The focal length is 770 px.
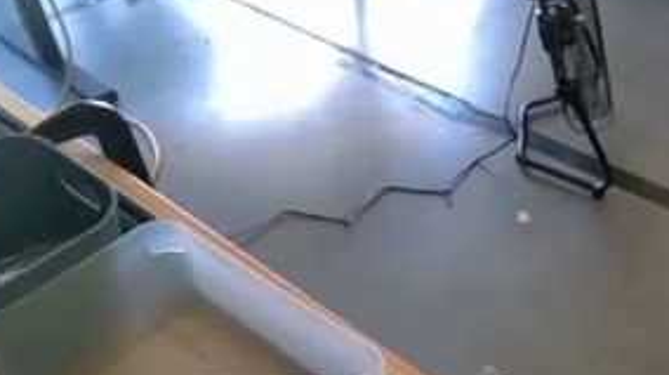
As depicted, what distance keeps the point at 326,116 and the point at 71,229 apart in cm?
185.1

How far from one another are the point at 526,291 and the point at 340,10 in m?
1.608

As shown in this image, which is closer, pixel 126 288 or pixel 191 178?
pixel 126 288

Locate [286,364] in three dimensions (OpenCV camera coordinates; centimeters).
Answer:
(-2.6, 9.6, 41.1)

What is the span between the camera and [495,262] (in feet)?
5.680

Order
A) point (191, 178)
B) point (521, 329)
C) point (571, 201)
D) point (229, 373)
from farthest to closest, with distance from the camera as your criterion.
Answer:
point (191, 178)
point (571, 201)
point (521, 329)
point (229, 373)

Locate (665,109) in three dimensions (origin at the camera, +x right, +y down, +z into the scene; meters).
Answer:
(0.963, -0.230, 2.149)

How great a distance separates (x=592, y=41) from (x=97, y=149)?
143.6 cm

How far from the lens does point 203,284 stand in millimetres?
449

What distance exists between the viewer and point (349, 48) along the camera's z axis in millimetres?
2688

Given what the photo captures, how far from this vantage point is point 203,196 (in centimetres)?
210.6

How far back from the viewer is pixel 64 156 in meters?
0.494

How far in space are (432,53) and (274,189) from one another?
82.7 cm

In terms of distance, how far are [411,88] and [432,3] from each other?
2.000ft

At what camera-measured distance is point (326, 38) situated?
275.3 centimetres

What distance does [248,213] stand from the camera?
201.8 centimetres

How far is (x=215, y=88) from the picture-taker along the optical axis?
101.00 inches

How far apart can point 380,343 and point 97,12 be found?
6.918 feet

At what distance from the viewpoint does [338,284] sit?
1.754 metres

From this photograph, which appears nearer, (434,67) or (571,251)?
(571,251)

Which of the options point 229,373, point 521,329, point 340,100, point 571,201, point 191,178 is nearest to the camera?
point 229,373

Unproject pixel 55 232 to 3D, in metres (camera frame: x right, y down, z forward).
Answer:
(-0.183, 0.031, 0.530)

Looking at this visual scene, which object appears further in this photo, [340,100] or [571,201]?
[340,100]
